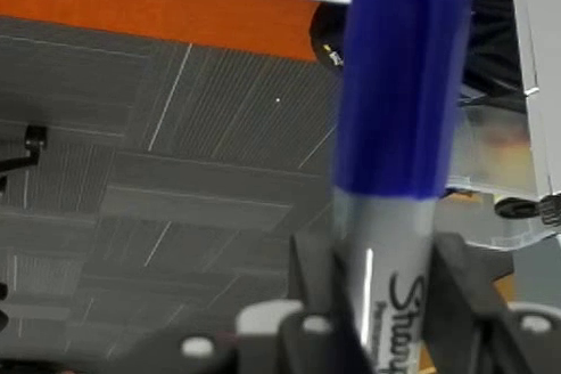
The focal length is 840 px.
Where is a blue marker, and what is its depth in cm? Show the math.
Location: (405, 38)
Edge pixels: (336, 137), (450, 153)
Apparent span = √((450 - 336)² + (153 - 137)²) = 115 px
Real span ≈ 1.9 cm
Depth = focal length × real span / apparent span = 840 × 1.9 / 115 = 13.9 cm
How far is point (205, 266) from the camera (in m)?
3.738
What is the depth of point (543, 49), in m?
1.199
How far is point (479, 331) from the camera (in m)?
0.134
